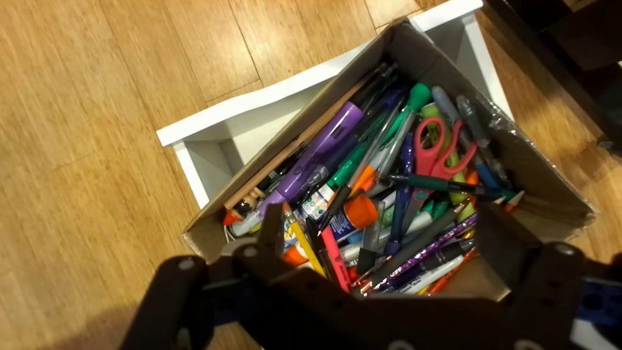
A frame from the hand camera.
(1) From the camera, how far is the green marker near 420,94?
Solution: 0.308m
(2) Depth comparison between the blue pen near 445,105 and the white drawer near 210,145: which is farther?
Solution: The white drawer
